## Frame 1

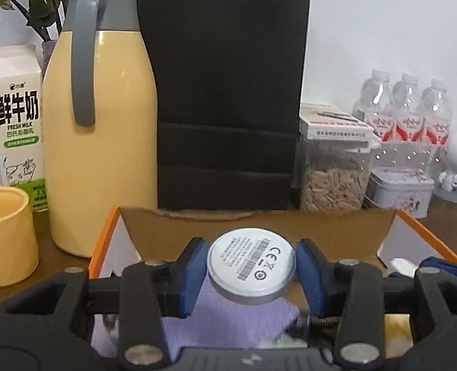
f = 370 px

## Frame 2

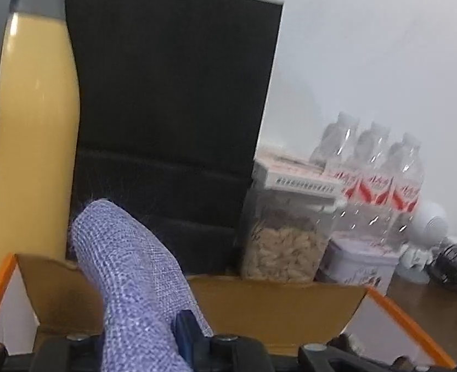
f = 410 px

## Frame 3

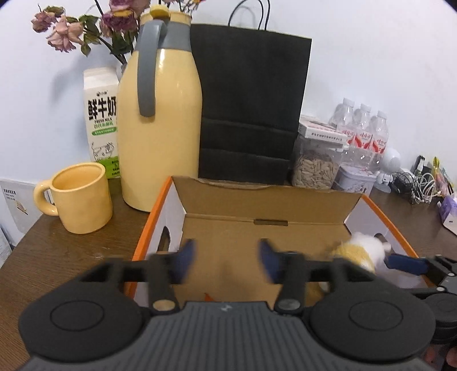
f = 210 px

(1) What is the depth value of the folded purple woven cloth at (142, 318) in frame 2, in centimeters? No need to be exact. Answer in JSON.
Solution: {"estimate_cm": 11}
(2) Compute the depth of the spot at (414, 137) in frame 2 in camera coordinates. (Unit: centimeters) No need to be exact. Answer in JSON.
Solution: {"estimate_cm": 61}
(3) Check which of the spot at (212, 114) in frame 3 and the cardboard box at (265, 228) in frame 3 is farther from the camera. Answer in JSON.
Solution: {"estimate": "spot at (212, 114) in frame 3"}
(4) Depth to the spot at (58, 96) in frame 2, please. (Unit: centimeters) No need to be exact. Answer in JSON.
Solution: {"estimate_cm": 29}
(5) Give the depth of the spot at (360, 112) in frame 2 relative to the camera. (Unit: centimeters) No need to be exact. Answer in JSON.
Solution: {"estimate_cm": 61}
